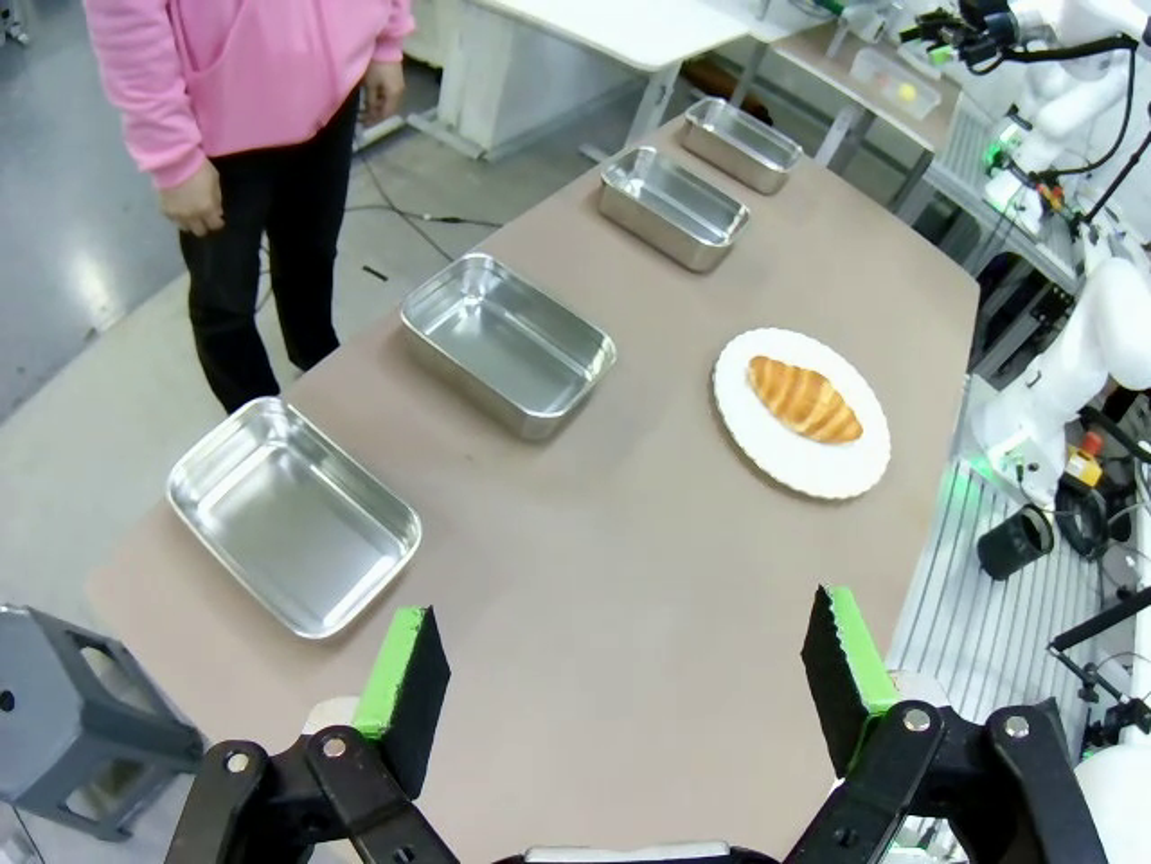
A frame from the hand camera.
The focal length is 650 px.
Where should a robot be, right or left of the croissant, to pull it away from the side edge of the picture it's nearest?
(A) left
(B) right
A
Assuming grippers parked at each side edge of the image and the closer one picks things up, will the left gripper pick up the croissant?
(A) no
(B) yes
A
